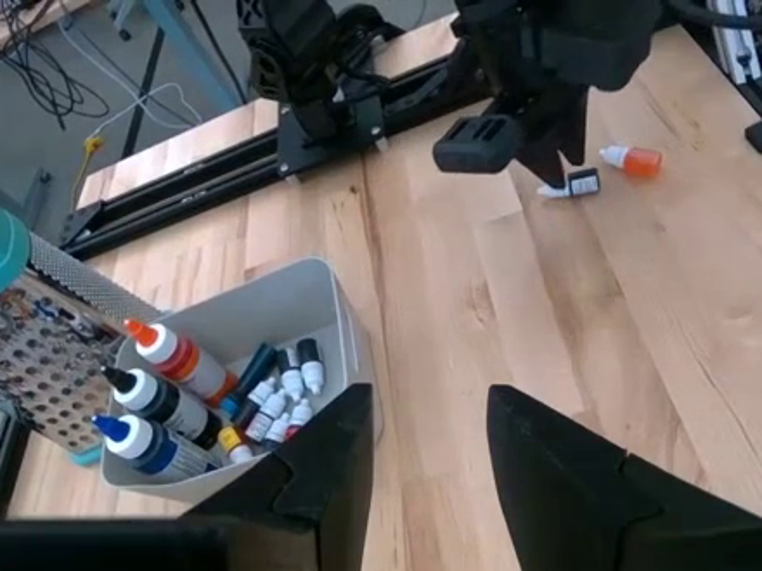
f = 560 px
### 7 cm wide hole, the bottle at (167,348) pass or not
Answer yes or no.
yes

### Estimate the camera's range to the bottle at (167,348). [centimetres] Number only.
42.0

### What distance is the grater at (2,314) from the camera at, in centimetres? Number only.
40.1

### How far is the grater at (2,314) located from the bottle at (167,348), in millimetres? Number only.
117

